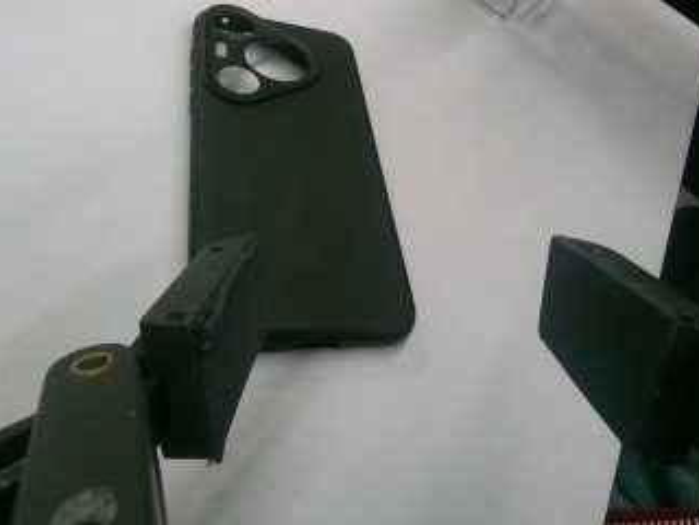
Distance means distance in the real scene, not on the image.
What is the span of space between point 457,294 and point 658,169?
0.197 metres

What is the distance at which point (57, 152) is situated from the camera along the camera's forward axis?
0.552 feet

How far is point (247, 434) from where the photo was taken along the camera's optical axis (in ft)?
0.463

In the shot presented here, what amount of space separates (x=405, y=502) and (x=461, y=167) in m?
0.156

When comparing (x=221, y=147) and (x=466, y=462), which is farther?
(x=221, y=147)

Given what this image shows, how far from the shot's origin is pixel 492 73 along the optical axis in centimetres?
29.0

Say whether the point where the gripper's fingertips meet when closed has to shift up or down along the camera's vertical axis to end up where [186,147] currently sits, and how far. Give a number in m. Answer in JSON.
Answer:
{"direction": "up", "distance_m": 0.047}

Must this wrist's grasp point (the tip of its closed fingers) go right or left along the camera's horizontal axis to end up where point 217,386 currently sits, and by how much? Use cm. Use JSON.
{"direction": "left", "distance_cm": 3.2}

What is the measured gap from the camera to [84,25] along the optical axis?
20.3cm

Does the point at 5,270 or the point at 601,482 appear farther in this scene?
the point at 601,482

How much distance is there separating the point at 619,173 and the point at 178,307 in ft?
0.934

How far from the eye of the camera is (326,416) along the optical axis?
0.152 m

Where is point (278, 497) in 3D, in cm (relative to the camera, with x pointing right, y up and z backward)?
(-2.0, -6.7, -13.6)

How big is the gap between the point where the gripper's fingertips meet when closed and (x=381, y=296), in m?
0.058

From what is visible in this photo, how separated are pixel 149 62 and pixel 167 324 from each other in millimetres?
176

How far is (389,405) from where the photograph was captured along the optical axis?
0.160 meters

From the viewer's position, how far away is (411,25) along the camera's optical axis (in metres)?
0.287

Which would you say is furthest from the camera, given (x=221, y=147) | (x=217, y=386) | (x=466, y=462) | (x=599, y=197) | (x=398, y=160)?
(x=599, y=197)

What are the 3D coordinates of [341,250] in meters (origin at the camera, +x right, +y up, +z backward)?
(-0.003, 0.004, -0.173)

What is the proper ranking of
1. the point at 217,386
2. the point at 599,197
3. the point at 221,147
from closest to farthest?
the point at 217,386 → the point at 221,147 → the point at 599,197

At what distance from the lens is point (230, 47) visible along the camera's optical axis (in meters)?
0.206

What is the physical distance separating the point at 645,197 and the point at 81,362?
0.990 feet

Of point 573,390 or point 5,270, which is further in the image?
point 573,390

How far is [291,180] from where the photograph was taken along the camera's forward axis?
18.2 centimetres

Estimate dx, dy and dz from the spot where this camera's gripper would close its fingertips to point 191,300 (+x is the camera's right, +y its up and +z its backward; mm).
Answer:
(-36, -4, 36)

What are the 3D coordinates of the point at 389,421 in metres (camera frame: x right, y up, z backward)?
(0.013, -0.053, -0.157)

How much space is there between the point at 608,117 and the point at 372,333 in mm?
251
